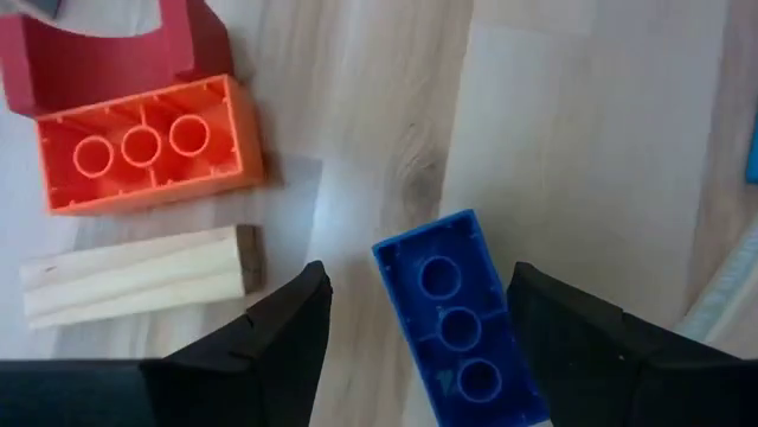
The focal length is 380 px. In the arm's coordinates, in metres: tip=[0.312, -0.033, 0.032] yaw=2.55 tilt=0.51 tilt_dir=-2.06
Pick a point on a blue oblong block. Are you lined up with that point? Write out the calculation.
Blue oblong block: at (456, 320)
Where the gripper would land: (417, 284)
Error right in the image ~ 0.011 m
Error up in the image ~ -0.011 m
Image right, in the arm's axes = (cos(yaw), sin(yaw)) = (cos(2.55), sin(2.55)) = (-0.830, 0.558)
Image up, in the arm's axes = (-sin(yaw), cos(yaw)) = (-0.558, -0.830)
Move = error right * image right + error up * image up = 0.011 * (-0.830, 0.558) + (-0.011) * (-0.558, -0.830) = (-0.003, 0.015) m
New position = tip + move = (0.312, -0.033) + (-0.003, 0.015) = (0.309, -0.018) m
Distance to move = sqrt((-0.003)**2 + 0.015**2) = 0.015 m
Lined up (within 0.02 m)? 0.015 < 0.02, so yes
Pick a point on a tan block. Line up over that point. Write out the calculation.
Tan block: at (136, 275)
Where the gripper would land: (417, 284)
Error right in the image ~ -0.090 m
Error up in the image ~ 0.002 m
Image right, in the arm's axes = (cos(yaw), sin(yaw)) = (cos(2.55), sin(2.55)) = (-0.830, 0.558)
Image up, in the arm's axes = (-sin(yaw), cos(yaw)) = (-0.558, -0.830)
Move = error right * image right + error up * image up = -0.090 * (-0.830, 0.558) + 0.002 * (-0.558, -0.830) = (0.074, -0.052) m
New position = tip + move = (0.312, -0.033) + (0.074, -0.052) = (0.386, -0.085) m
Distance to move = sqrt(0.074**2 + (-0.052)**2) = 0.090 m
Lined up before moving (within 0.02 m)? 0.090 >= 0.02, so no
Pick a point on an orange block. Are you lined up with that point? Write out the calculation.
Orange block: at (143, 147)
Where the gripper would land: (417, 284)
Error right in the image ~ -0.087 m
Error up in the image ~ 0.043 m
Image right, in the arm's axes = (cos(yaw), sin(yaw)) = (cos(2.55), sin(2.55)) = (-0.830, 0.558)
Image up, in the arm's axes = (-sin(yaw), cos(yaw)) = (-0.558, -0.830)
Move = error right * image right + error up * image up = -0.087 * (-0.830, 0.558) + 0.043 * (-0.558, -0.830) = (0.048, -0.084) m
New position = tip + move = (0.312, -0.033) + (0.048, -0.084) = (0.360, -0.117) m
Distance to move = sqrt(0.048**2 + (-0.084)**2) = 0.097 m
Lined up (within 0.02 m)? 0.097 >= 0.02, so no
